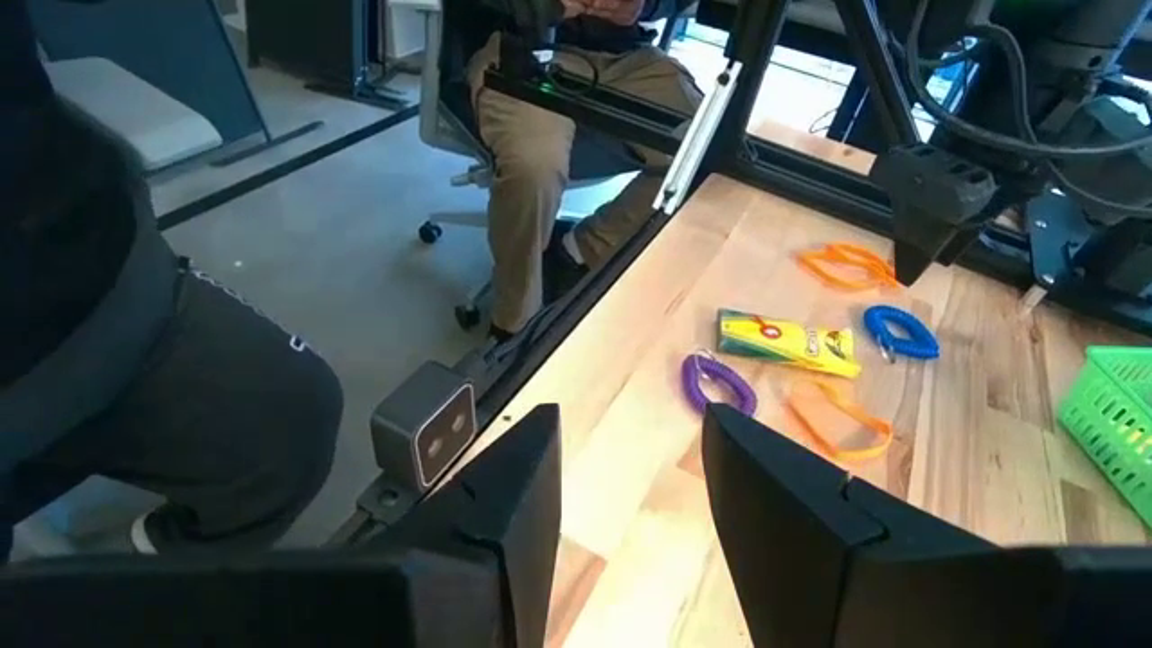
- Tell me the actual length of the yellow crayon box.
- Estimated 9.5cm.
